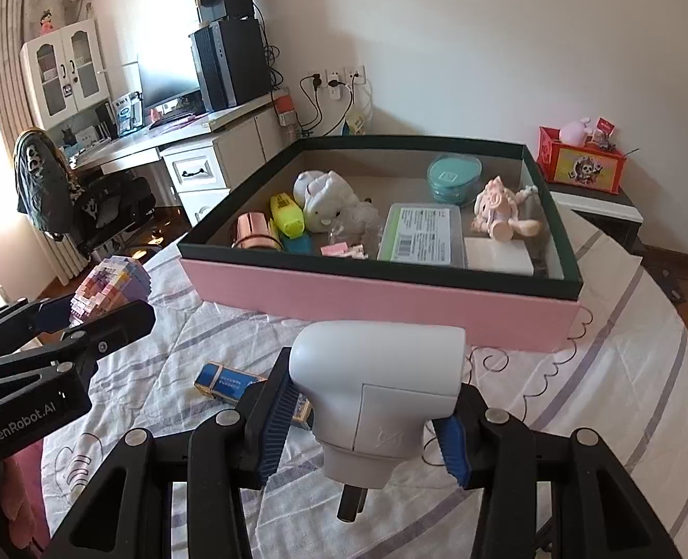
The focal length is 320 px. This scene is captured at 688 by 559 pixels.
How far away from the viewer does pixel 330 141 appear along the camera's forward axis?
0.374 m

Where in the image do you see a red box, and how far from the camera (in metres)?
[582, 165], 0.875 metres

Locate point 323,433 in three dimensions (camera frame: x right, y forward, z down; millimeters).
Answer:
(-7, 89, 46)

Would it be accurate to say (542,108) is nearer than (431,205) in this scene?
No

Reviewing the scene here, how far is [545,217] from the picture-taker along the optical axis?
8.34 inches

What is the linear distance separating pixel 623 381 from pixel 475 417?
156 mm

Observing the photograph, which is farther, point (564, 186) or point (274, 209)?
point (564, 186)

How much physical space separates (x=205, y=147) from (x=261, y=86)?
0.427 m

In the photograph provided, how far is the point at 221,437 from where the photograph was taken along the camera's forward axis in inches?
2.69

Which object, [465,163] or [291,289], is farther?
[465,163]

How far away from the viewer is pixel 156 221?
6.634 ft

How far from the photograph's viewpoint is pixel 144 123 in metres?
1.590

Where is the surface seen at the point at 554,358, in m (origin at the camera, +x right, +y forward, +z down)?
(0.132, 0.168, 0.051)

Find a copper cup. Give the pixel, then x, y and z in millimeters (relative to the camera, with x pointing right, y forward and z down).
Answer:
(256, 232), at (-68, 243, -36)

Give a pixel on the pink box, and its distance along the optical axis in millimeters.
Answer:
[381,295], 187 millimeters

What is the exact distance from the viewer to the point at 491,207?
0.211 meters

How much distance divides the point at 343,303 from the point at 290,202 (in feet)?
0.466

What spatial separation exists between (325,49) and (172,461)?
1461 mm

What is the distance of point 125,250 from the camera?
5.445 ft

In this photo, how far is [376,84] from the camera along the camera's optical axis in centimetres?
115.8

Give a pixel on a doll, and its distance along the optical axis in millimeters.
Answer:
[501, 209], 208 millimeters
